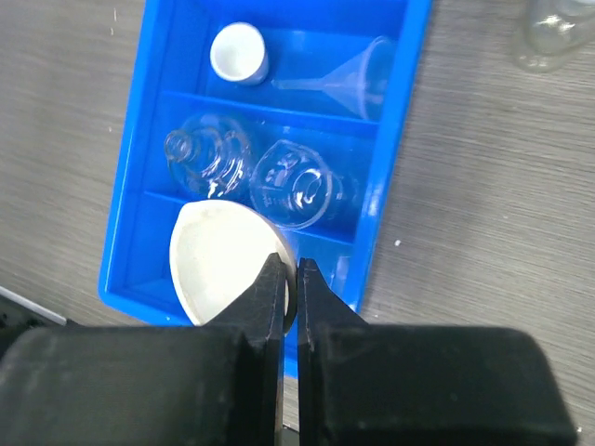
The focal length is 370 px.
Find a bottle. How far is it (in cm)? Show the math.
Position in the image: (209, 153)
Edges: (166, 157), (253, 157)
Size in the image = 253 - 166 = 87 px
True size ~ 6.4 cm
Distance from the camera = focal length * true size / size in the image = 370 * 6.4 / 87 = 27.2 cm
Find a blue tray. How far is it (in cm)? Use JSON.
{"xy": [310, 34], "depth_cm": 30.9}
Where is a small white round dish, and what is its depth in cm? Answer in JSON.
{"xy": [221, 243], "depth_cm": 15.0}
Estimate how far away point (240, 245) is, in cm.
14.7
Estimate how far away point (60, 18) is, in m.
0.40
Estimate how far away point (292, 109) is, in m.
0.32
